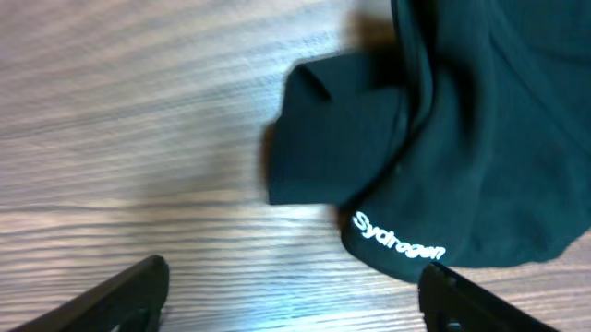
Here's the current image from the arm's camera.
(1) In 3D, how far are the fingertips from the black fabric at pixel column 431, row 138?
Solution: approx. 0.081 metres
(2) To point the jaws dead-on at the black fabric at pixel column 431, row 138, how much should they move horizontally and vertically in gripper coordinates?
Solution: 0.058 metres right / 0.027 metres up
